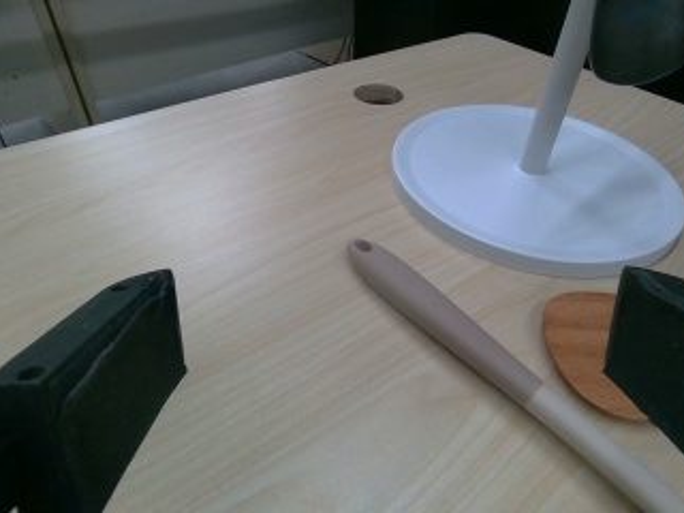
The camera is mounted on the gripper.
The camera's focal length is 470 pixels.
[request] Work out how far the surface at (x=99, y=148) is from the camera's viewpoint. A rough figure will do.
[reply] 36 cm
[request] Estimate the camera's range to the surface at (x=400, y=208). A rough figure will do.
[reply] 32 cm
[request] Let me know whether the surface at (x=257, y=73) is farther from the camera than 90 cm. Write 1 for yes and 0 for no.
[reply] 1
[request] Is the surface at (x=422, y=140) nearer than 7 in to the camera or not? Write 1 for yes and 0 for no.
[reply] 0
